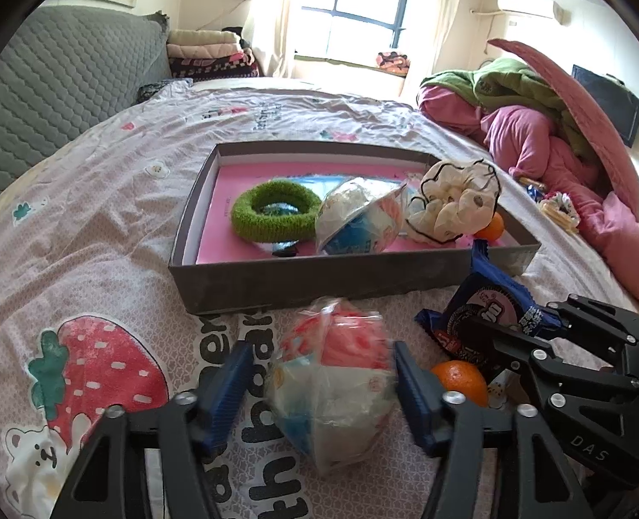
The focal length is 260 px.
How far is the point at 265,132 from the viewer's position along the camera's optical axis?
41.4cm

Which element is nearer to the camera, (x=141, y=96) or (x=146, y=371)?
(x=146, y=371)

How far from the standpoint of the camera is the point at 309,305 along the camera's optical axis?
0.498 feet

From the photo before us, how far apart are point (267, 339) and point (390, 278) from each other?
0.08 metres

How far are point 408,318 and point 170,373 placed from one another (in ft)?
0.46

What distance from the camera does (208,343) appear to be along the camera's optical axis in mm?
123

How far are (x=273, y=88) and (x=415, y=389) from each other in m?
0.95

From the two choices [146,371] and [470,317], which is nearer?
[146,371]

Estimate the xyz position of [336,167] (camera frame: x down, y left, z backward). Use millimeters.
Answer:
(-114, -21, -313)

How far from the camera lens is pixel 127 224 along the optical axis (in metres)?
0.20

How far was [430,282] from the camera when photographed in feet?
0.56

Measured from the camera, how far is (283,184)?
21.6 cm

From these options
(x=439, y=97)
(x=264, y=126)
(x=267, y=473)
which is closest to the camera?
(x=267, y=473)

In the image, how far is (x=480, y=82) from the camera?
64.9cm

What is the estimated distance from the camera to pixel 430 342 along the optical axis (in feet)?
0.47

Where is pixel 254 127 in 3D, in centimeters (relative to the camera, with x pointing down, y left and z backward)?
(-24.5, 11.9, -43.0)

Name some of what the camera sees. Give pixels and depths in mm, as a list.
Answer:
- wrapped red-white-blue ball [333,381]: 77 mm

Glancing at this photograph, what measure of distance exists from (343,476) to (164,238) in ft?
0.67
